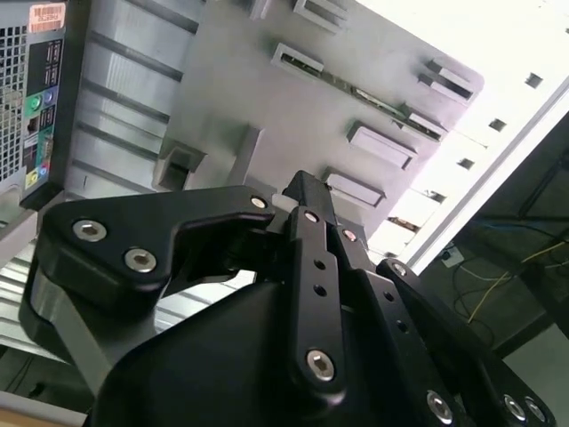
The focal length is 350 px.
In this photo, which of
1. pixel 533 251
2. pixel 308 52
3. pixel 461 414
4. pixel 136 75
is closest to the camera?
pixel 461 414

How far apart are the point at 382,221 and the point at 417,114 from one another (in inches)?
4.41

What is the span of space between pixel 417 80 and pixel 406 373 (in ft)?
0.833

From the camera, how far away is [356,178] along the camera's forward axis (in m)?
0.319

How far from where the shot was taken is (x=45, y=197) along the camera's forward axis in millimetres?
309

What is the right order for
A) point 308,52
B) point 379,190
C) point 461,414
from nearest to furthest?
point 461,414
point 308,52
point 379,190

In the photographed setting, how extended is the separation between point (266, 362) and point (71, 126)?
30.0cm

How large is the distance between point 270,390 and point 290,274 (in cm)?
3.3

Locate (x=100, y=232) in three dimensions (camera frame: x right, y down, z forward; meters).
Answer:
(-0.039, 0.005, 0.075)

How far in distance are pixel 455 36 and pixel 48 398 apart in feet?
8.582

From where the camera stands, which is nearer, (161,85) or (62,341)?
(62,341)

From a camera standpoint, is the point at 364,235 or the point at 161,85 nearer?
the point at 161,85

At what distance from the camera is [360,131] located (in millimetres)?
284

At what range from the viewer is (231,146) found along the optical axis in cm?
30.9

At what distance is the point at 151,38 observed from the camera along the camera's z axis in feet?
0.888

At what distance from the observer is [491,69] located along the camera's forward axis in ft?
0.897

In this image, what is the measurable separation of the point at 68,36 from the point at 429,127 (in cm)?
27.9

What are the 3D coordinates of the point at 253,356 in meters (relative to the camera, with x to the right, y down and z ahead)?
(-0.006, 0.029, 0.070)

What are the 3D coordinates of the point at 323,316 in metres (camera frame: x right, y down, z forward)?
(0.009, 0.023, 0.078)

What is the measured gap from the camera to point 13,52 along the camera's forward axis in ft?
0.703

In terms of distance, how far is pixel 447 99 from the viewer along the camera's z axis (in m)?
0.278

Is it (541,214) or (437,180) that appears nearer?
(437,180)

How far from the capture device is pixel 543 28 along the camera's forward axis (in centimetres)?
25.7
